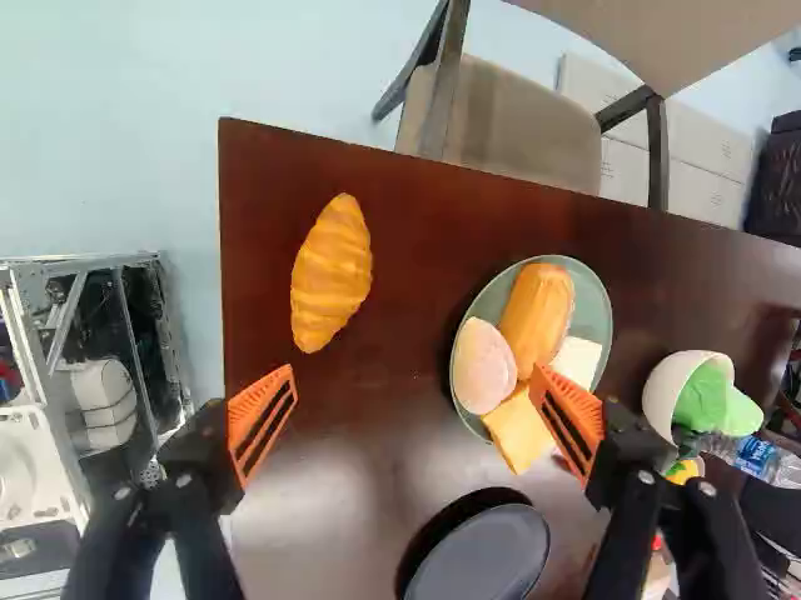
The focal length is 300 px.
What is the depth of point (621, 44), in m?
0.458
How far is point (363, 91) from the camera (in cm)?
93.1
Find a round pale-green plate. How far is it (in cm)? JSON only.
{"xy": [601, 306], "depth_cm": 40.9}
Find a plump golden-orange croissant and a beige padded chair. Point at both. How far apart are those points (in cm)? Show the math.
Plump golden-orange croissant: pixel (332, 274), depth ≈ 24.8 cm
Beige padded chair: pixel (513, 119), depth ≈ 62.6 cm
Offset in the image plane ≈ 46.8 cm
Depth offset = 62.6 - 24.8 = 37.8 cm
Distance = √(offset in the image plane² + depth offset²) = √(46.8² + 37.8²) = 60.2 cm
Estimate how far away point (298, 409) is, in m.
0.308
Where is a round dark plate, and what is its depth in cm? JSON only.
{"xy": [482, 560], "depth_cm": 45.4}
